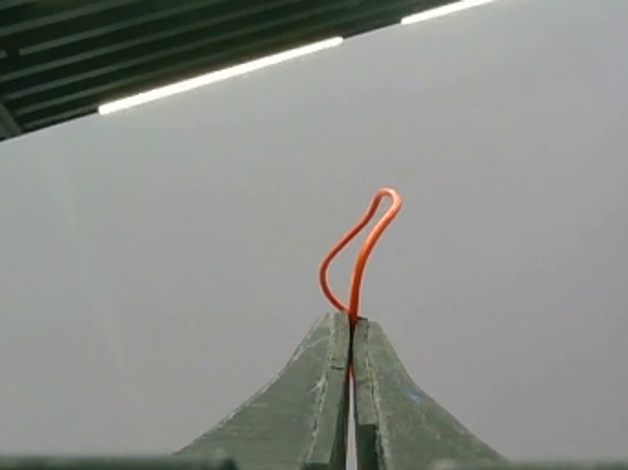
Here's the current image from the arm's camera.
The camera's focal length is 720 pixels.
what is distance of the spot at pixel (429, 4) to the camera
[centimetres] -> about 322.3 cm
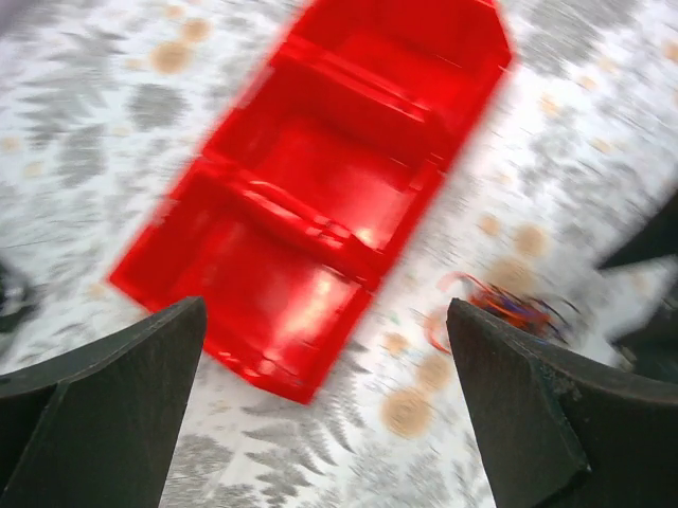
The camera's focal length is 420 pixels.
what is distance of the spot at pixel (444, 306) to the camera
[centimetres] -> about 36.9 cm
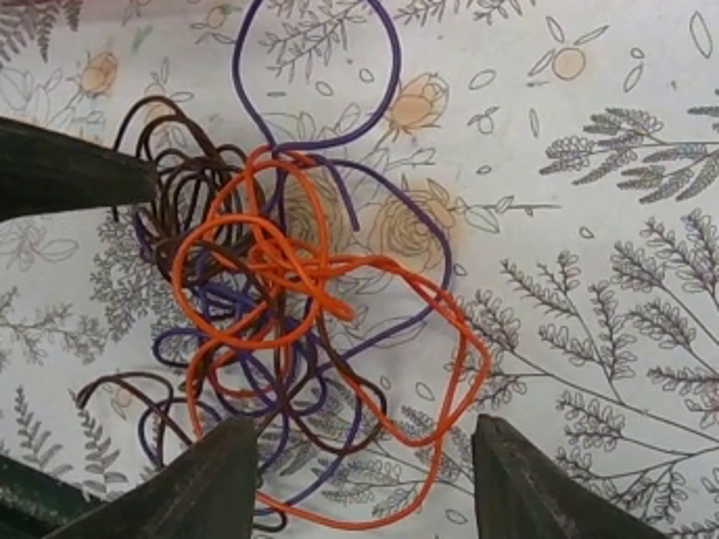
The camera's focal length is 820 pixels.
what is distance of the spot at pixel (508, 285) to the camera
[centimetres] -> about 23.1 cm
